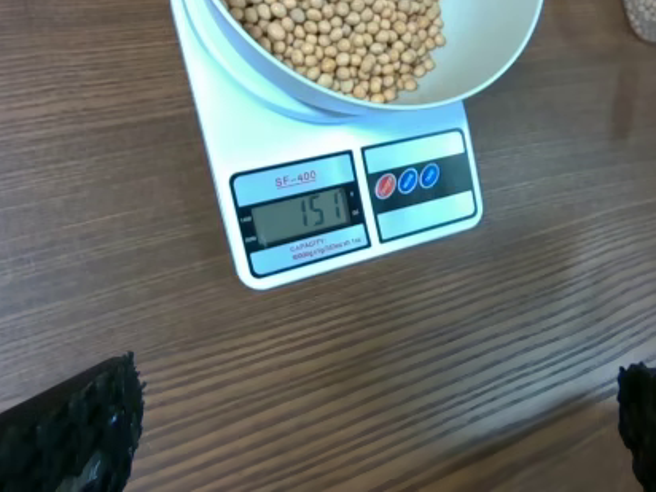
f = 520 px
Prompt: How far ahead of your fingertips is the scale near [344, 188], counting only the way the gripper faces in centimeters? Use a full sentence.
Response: Along the tool axis, the scale sits beyond the tool tip by 19.0 centimetres.

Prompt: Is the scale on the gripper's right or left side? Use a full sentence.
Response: From the hand's current position, the scale is to the left.

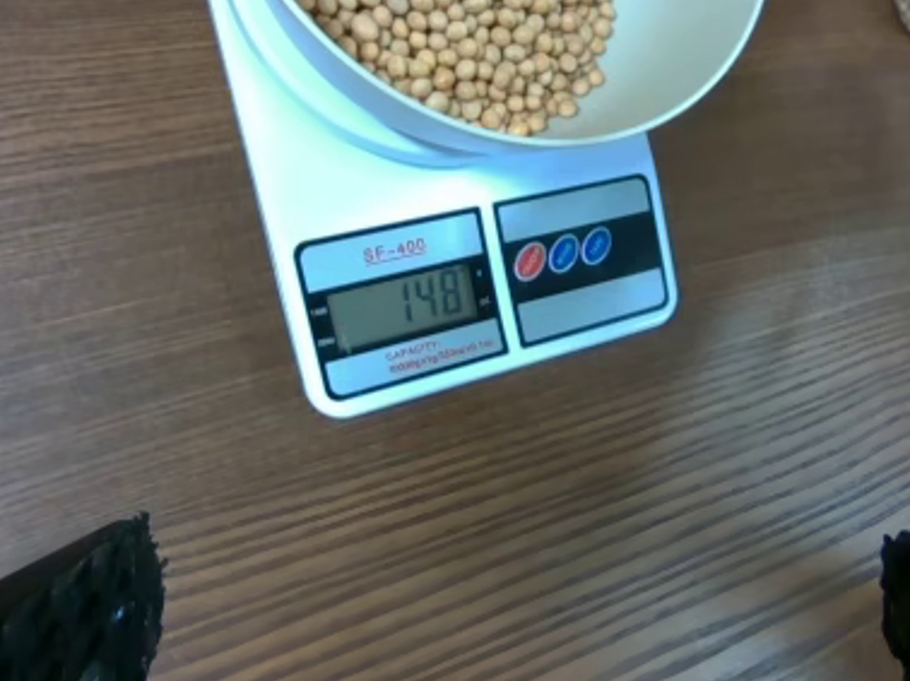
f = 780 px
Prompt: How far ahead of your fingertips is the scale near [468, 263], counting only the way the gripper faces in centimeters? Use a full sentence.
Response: Along the tool axis, the scale sits beyond the tool tip by 19.0 centimetres.

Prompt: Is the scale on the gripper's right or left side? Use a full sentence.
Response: From the hand's current position, the scale is to the left.

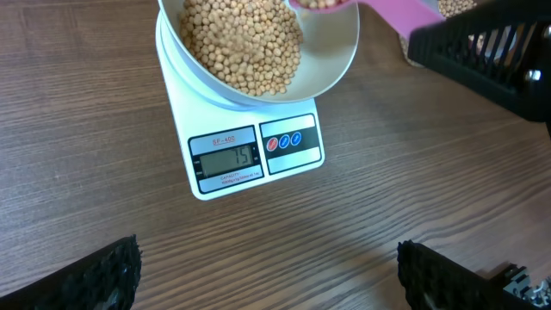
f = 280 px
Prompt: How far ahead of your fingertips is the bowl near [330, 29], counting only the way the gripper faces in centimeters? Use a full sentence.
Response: Along the tool axis, the bowl sits beyond the tool tip by 22.5 centimetres.

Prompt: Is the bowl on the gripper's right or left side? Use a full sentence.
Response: From the hand's current position, the bowl is to the right.

